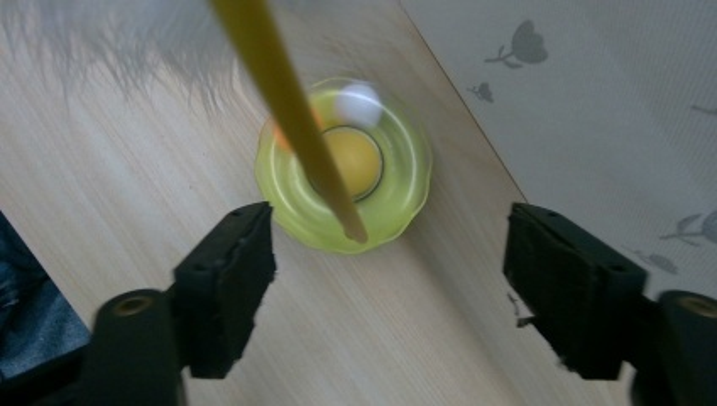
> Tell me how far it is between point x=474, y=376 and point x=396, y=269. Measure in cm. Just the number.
8
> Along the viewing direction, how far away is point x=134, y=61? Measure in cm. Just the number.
22
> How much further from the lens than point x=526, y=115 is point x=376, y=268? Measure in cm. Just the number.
4
